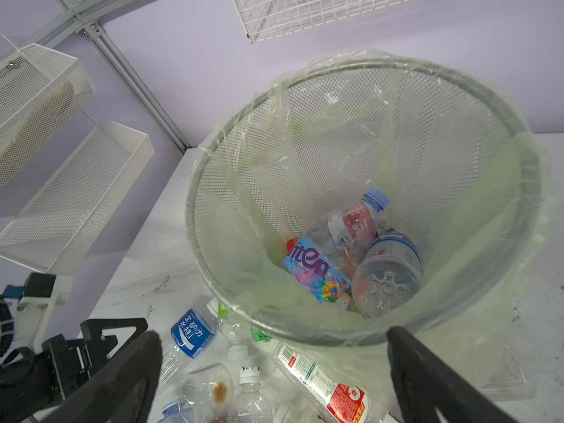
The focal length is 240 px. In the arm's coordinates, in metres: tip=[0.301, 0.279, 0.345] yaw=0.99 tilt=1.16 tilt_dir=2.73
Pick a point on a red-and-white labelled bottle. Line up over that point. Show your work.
Red-and-white labelled bottle: at (324, 388)
Spot straight below the gripper: (301, 357)
Gap right in the image ~ -0.029 m (measured in the arm's xy plane; from this camera angle, the point appears right of the landing spot)
Gap up in the image ~ -0.007 m
Image right, in the arm's axes = (cos(yaw), sin(yaw)) = (cos(0.99), sin(0.99)) = (0.549, 0.836)
Image up, in the arm's axes = (-sin(yaw), cos(yaw)) = (-0.836, 0.549)
Move = gap right * image right + gap up * image up = -0.029 * (0.549, 0.836) + (-0.007) * (-0.836, 0.549) = (-0.010, -0.028) m
Target = tip + move = (0.301, 0.279) + (-0.010, -0.028) = (0.291, 0.251) m
Distance to move = sqrt((-0.010)**2 + (-0.028)**2) = 0.030 m
Already lined up (within 0.02 m)? 0.030 >= 0.02, so no
